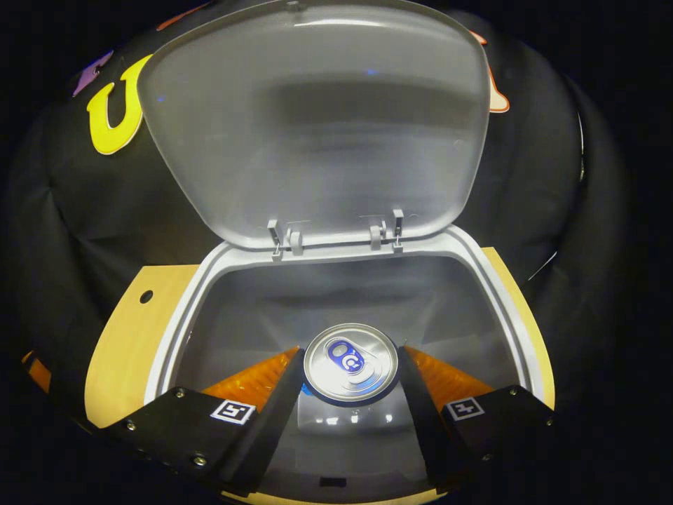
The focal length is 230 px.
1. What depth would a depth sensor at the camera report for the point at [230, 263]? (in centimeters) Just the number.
15.9
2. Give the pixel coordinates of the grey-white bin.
[188, 308]
